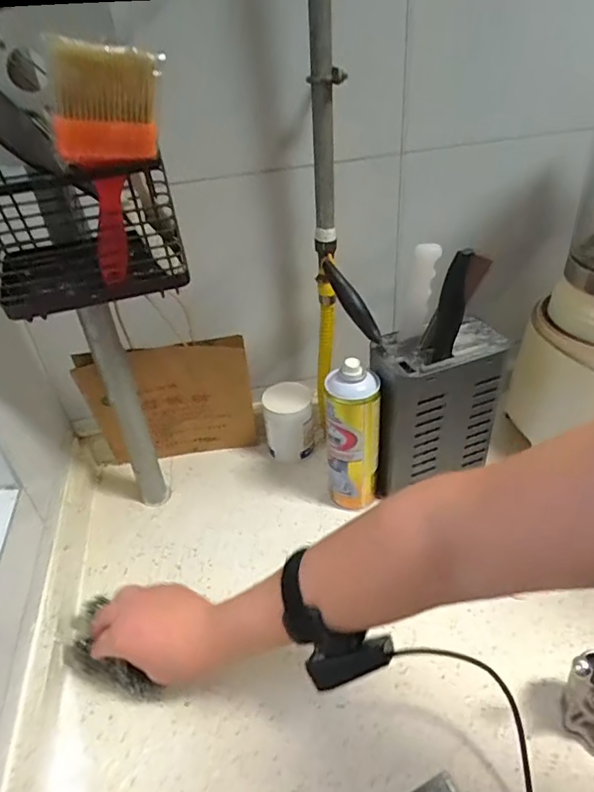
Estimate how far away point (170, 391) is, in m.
0.697
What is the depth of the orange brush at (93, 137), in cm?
38.7
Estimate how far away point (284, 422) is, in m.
0.733
